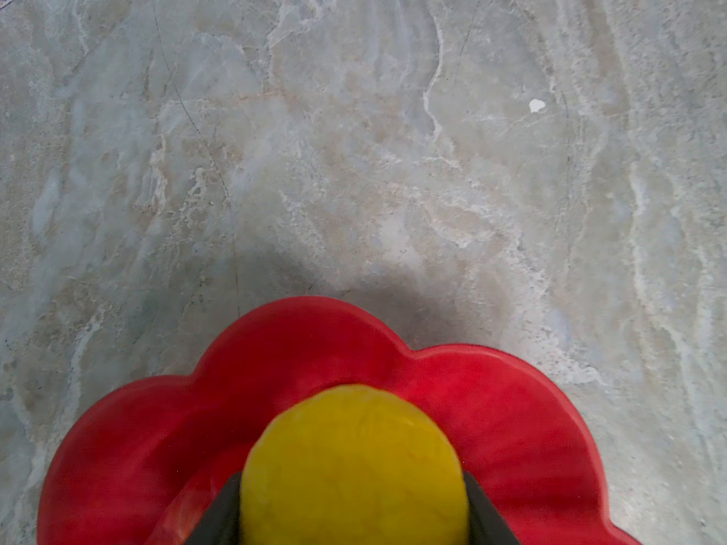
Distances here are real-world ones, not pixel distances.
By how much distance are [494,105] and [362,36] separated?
0.085m

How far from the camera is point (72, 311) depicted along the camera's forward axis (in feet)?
0.653

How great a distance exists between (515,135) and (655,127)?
73 millimetres

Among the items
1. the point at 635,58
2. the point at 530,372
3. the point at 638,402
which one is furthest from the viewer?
the point at 635,58

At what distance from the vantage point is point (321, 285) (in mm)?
198

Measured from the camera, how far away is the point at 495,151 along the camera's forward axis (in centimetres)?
20.7

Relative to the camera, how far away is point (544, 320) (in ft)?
0.636

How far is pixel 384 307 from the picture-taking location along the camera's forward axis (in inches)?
7.70

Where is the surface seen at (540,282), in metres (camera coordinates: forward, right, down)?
(0.197, 0.090, 0.005)

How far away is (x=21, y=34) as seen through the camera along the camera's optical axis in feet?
0.738

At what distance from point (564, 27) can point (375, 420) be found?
0.780 ft

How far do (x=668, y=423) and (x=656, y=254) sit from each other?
7.7 centimetres

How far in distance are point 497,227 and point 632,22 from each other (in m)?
0.135

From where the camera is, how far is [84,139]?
0.214 meters

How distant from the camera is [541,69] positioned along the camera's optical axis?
214 millimetres

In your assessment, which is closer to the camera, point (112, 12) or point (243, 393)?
point (243, 393)

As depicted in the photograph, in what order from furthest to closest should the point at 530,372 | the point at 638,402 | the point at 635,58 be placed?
the point at 635,58 > the point at 638,402 > the point at 530,372

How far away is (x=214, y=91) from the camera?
0.216m

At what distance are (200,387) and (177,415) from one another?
19 millimetres

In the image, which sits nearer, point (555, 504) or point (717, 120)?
point (555, 504)

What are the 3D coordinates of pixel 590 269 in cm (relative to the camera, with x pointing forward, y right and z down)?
(19.7, 11.6, -0.1)

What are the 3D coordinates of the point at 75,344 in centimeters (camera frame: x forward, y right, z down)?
(19.6, -15.9, 3.7)
